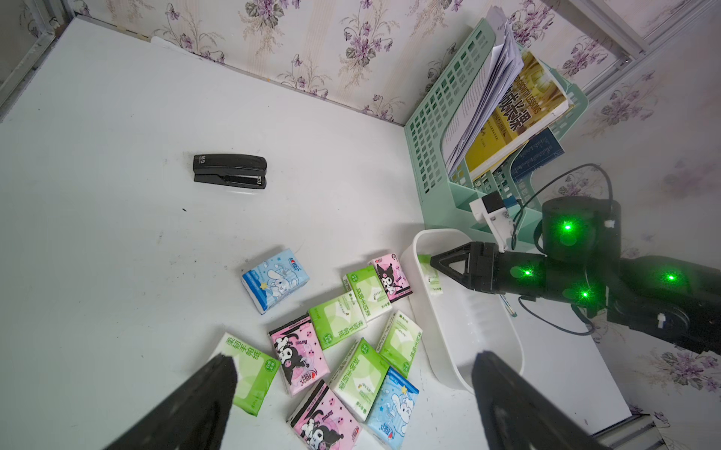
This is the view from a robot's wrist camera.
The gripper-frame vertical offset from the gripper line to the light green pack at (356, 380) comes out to 226 millimetres down.
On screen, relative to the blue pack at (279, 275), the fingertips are lower.
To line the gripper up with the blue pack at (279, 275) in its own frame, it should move 106 millimetres left and 133 millimetres down.
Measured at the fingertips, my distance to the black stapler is 365 millimetres.
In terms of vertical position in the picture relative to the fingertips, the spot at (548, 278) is further up.
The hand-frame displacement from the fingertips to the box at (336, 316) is 27 millimetres left, 181 millimetres down and 196 millimetres forward.
